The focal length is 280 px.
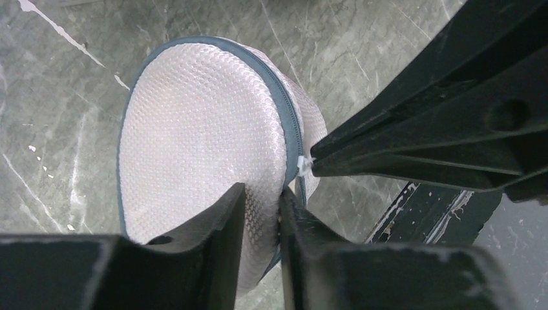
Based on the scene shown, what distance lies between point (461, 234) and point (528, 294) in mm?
135

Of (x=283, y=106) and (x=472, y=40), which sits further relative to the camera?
(x=283, y=106)

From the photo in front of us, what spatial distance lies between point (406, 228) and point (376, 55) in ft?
0.68

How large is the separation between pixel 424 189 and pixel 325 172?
263 mm

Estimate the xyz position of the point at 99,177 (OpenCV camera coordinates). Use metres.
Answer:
(-0.169, 0.020, 0.269)

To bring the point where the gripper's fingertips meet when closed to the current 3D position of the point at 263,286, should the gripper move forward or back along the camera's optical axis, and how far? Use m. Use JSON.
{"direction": "forward", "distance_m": 0.150}

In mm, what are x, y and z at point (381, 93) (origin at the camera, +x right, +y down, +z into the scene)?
(41, -24, 106)

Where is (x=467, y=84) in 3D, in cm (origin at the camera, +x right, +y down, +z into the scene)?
(5.9, -2.2, 8.4)

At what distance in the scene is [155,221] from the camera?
0.18 m

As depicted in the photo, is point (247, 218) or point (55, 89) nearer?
point (247, 218)

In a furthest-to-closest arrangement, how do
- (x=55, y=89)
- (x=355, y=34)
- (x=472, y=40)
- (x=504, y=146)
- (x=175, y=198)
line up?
(x=355, y=34), (x=55, y=89), (x=175, y=198), (x=504, y=146), (x=472, y=40)

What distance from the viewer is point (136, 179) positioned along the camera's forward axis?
185 millimetres

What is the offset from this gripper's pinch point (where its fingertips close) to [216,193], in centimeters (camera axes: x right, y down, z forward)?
(-2.5, 0.3, 0.3)

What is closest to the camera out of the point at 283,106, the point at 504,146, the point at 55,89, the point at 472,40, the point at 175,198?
the point at 472,40

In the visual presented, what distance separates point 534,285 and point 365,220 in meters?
0.26

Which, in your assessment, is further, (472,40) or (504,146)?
(504,146)

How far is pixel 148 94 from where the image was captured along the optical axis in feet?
0.56

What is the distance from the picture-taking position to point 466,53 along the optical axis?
81mm

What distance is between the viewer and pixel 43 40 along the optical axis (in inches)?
10.30

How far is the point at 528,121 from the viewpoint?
0.222 feet

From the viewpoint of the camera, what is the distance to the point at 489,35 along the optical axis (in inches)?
2.97

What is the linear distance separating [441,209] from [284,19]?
292 millimetres

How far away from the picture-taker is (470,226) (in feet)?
1.12

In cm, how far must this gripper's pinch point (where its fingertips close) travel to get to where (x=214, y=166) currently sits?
2.9

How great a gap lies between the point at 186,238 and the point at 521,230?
453mm

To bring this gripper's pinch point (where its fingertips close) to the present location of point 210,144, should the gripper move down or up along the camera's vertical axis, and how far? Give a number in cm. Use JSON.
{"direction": "up", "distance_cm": 2.4}

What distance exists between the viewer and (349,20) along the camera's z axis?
0.32 m
